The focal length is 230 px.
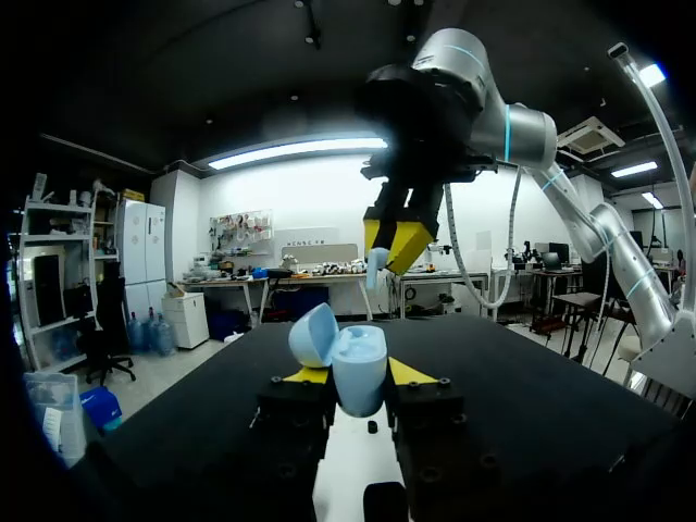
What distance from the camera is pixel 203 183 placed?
3.036m

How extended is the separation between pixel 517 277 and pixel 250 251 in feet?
13.500

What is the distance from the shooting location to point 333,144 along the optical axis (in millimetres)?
2619

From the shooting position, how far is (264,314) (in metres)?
2.594

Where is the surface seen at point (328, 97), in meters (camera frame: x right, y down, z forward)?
(-0.478, -2.396, 2.407)

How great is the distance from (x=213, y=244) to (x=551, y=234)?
574.1 centimetres

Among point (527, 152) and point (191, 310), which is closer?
point (527, 152)

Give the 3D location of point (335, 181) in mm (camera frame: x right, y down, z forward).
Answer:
(-409, -1322, 3063)

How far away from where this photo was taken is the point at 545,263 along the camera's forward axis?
2131 millimetres

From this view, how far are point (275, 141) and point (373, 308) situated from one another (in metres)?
2.713

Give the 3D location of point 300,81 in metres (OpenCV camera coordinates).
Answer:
(-0.817, -2.481, 2.082)

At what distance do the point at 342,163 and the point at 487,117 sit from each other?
320.9 centimetres

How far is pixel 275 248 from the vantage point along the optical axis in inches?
119.70

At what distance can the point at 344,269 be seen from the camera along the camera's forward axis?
2.780 meters

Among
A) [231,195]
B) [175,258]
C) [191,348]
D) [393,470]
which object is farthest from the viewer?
[231,195]

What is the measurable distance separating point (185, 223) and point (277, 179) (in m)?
1.671

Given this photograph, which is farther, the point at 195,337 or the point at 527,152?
the point at 195,337

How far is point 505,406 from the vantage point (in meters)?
0.215

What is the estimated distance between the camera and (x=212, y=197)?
119.64 inches

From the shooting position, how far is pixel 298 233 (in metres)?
3.048

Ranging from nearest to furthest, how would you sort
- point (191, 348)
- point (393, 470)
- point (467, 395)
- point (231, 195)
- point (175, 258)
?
point (393, 470), point (467, 395), point (191, 348), point (175, 258), point (231, 195)

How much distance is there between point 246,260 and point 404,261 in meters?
3.367

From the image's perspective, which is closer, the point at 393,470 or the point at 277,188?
the point at 393,470
